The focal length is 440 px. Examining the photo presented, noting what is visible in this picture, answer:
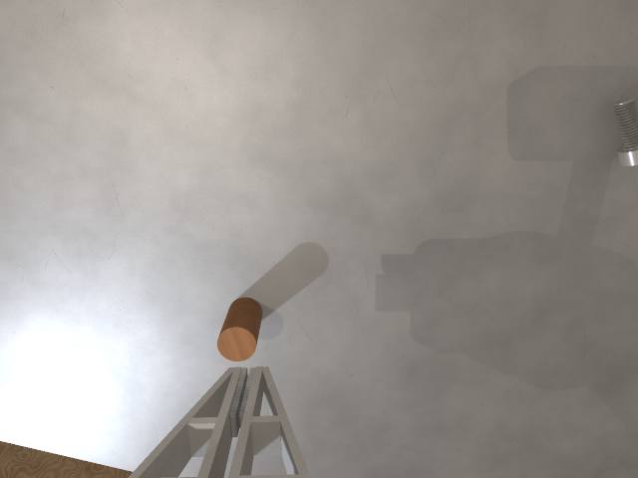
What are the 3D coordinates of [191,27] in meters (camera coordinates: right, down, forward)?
(-0.078, -0.129, 0.271)

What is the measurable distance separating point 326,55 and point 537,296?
23.0cm

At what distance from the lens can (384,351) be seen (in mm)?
342

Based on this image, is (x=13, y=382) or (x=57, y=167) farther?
(x=13, y=382)

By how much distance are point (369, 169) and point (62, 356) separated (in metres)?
0.267

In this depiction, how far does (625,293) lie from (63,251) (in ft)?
1.348

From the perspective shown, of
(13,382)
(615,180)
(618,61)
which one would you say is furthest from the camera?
(13,382)

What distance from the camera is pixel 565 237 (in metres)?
0.319

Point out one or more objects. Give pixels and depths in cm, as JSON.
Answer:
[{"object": "cylinder", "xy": [240, 330], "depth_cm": 28.3}]

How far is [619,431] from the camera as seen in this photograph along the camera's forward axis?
1.220 feet

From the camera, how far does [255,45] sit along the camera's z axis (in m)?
0.275

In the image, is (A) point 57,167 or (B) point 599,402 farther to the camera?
(B) point 599,402

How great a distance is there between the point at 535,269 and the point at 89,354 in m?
0.339

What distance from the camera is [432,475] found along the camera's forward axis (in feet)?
1.246

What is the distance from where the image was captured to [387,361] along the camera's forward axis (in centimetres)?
34.5

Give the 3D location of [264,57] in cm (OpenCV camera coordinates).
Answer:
(-3.4, -11.3, 27.7)

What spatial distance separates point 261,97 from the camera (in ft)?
0.932

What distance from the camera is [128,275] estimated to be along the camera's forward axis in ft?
1.042
